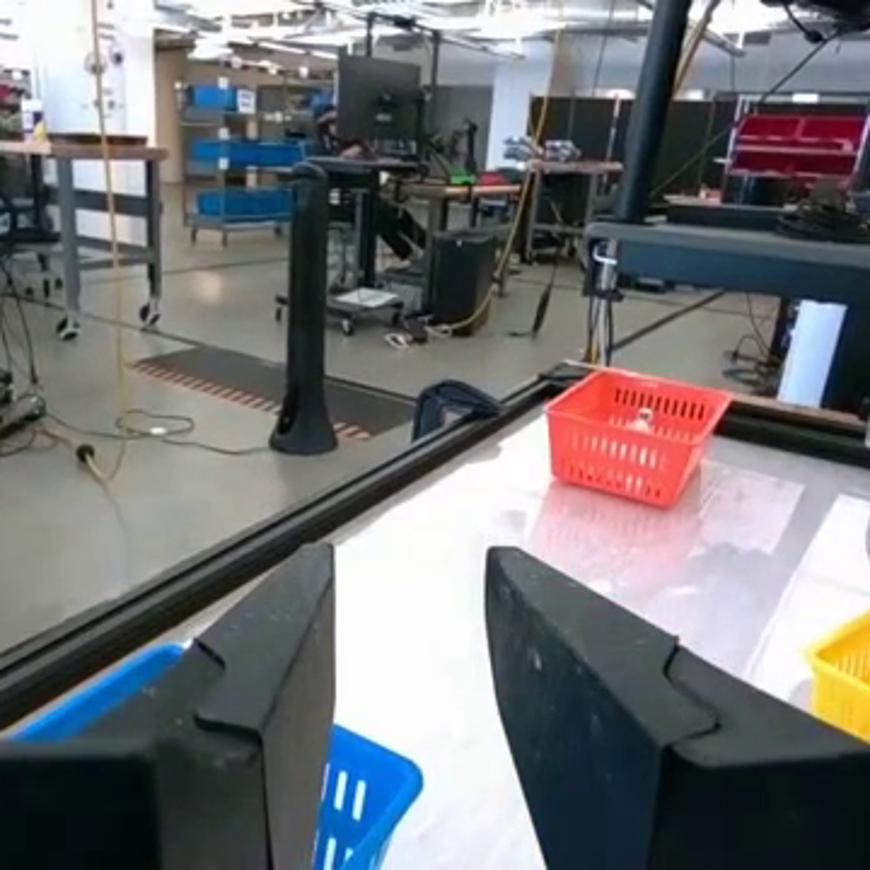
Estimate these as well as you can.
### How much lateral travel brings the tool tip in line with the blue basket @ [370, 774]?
0.2 cm left

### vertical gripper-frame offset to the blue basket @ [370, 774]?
12.2 cm down

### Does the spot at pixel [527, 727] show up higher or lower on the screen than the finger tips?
lower

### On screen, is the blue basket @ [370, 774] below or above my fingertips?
below

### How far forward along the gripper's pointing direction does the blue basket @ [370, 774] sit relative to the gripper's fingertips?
9.4 cm

